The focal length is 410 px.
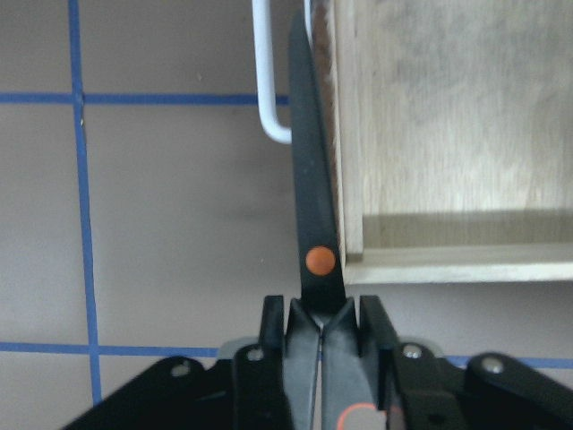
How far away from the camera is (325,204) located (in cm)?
14.6

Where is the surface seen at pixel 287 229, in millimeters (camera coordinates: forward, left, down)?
(390, 2, 15)

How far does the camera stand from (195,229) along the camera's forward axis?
1.298 ft

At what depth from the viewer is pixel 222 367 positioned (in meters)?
0.108

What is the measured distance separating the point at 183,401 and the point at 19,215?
0.397 metres

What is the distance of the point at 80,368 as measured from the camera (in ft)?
1.344

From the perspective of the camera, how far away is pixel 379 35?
1.033 ft

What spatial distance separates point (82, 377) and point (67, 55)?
0.315m

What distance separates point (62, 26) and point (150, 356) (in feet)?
1.082

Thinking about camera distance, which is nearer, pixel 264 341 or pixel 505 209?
pixel 264 341

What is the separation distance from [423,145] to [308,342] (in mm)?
226

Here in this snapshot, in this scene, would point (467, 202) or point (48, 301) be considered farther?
point (48, 301)

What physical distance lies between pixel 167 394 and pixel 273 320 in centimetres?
4.1

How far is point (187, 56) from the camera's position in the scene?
38.9 cm

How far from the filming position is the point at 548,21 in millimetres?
302

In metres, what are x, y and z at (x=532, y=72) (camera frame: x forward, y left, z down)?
(0.309, -0.181, -0.106)

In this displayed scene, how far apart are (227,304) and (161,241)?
0.088 metres

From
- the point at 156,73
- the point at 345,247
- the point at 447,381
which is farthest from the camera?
the point at 156,73

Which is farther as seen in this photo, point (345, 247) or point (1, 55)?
point (1, 55)

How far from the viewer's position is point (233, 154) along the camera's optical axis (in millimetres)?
390

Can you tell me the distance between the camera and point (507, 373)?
99 millimetres

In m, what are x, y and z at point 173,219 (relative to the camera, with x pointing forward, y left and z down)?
(0.397, 0.112, 0.005)

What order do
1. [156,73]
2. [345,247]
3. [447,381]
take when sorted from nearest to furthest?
[447,381] < [345,247] < [156,73]
